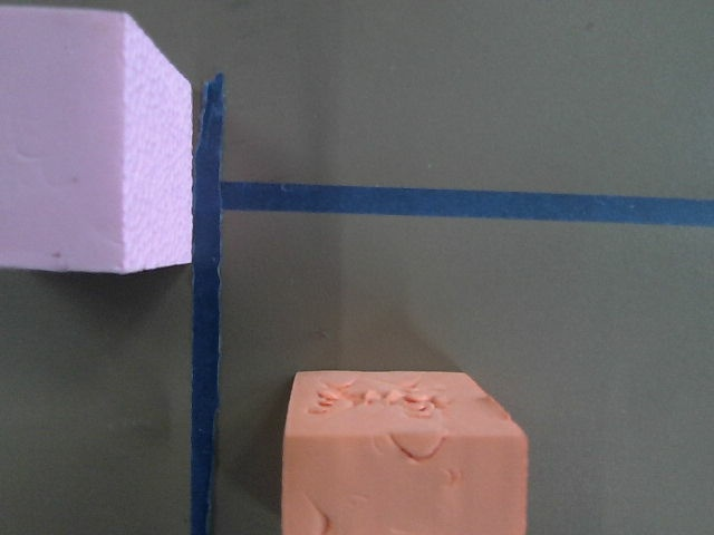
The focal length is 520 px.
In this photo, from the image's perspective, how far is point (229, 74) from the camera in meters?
0.17

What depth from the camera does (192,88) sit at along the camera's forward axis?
17.5 cm

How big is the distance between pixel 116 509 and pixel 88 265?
0.356 feet

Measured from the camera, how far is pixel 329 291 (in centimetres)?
18.2

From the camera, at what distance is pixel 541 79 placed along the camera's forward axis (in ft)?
0.60

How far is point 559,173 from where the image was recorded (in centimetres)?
18.5

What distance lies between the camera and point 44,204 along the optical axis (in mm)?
118

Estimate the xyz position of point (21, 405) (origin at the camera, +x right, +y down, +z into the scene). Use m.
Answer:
(-0.115, 0.047, 0.177)

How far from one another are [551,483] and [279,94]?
17.1 cm

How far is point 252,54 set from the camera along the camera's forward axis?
0.17 metres

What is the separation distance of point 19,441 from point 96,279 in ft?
0.21

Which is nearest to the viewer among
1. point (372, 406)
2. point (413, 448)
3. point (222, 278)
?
point (413, 448)

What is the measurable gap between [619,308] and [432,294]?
0.07m

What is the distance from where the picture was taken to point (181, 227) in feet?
0.54

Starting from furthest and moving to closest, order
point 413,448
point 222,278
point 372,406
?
point 222,278
point 372,406
point 413,448

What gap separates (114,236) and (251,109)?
77 millimetres

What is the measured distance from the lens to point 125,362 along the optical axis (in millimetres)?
179

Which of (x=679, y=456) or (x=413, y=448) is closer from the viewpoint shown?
(x=413, y=448)

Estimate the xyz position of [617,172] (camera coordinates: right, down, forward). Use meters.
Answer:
(0.094, -0.035, 0.186)

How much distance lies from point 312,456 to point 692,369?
15.1 centimetres

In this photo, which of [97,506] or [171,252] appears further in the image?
[97,506]

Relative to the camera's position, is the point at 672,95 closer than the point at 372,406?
No

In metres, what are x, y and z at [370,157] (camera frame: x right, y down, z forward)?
(0.005, -0.039, 0.180)
